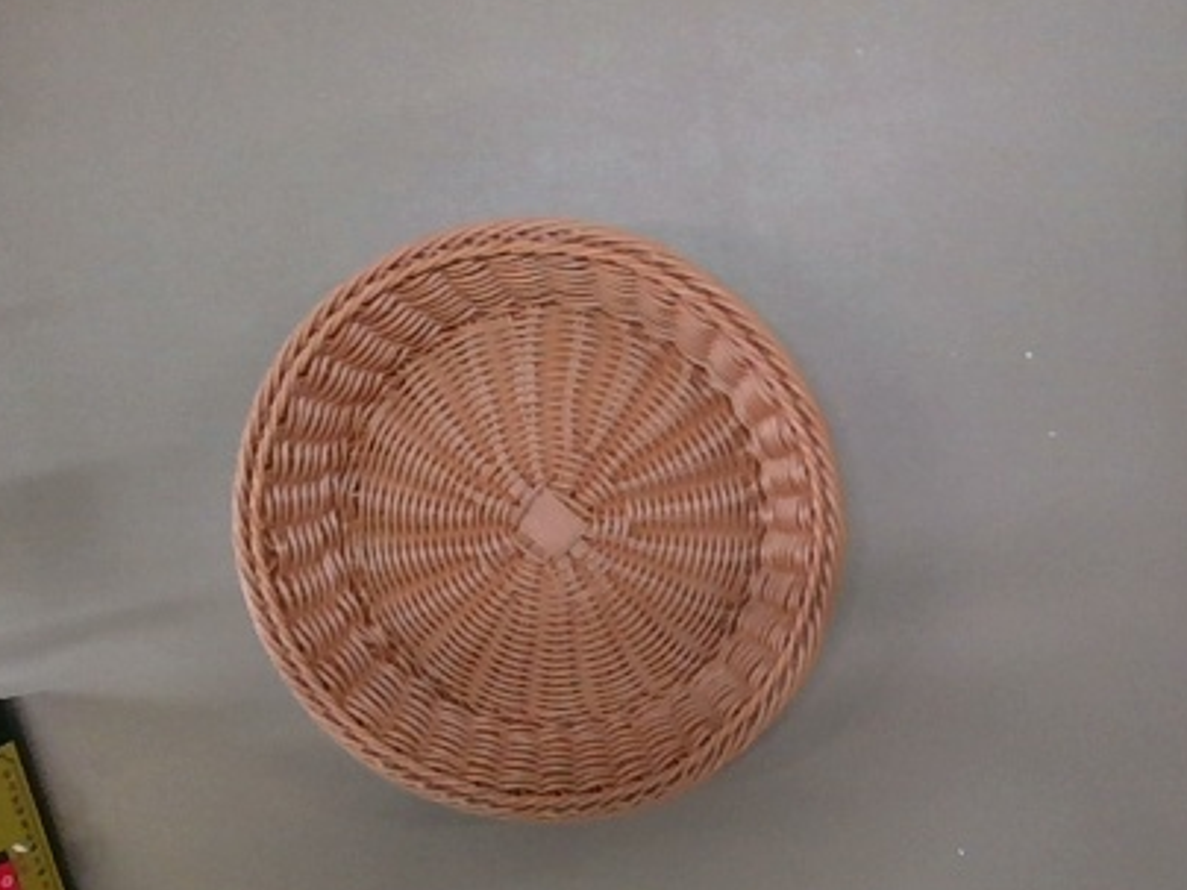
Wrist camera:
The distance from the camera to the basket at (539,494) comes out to 586 millimeters.
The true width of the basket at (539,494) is 290 millimeters.
